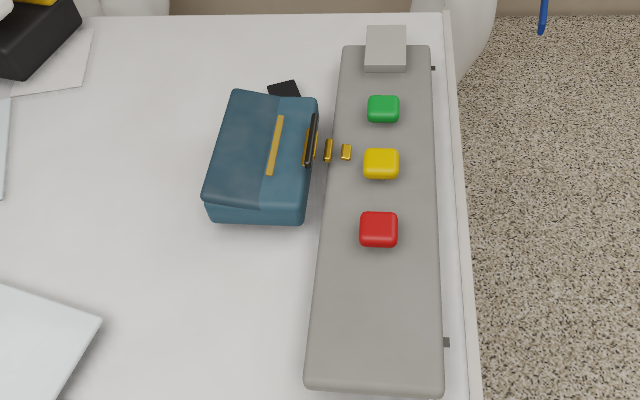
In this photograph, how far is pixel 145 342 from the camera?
76.5cm

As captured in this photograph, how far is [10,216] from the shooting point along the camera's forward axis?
3.063 ft

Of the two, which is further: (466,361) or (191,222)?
(191,222)

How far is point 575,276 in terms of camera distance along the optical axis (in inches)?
63.15

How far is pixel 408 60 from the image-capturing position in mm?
1027

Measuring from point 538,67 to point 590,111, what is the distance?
12.15 inches

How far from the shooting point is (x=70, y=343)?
0.740 metres

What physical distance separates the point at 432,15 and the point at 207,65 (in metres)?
0.527

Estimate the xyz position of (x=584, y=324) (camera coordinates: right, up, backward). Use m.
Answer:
(0.765, -0.360, -1.509)

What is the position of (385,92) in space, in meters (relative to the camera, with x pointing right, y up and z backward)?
(0.122, 0.201, -0.976)

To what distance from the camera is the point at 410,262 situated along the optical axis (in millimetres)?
750

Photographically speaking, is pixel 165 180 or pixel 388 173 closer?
pixel 388 173

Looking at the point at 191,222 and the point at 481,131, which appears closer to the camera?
the point at 191,222

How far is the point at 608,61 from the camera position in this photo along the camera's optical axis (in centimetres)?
219.4

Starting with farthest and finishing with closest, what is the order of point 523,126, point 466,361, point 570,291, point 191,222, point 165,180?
point 523,126 > point 570,291 > point 165,180 > point 191,222 > point 466,361

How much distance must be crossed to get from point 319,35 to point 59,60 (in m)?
0.601

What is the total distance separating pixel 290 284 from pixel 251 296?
0.204 feet

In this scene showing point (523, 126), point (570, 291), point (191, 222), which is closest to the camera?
point (191, 222)

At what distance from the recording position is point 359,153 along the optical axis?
34.91 inches

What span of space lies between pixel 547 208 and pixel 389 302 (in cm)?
125.4

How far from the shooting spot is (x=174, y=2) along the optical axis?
256.3cm

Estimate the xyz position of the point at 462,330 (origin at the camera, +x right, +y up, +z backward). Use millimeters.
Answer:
(202, -185, -739)

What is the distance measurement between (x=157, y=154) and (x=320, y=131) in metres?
0.315
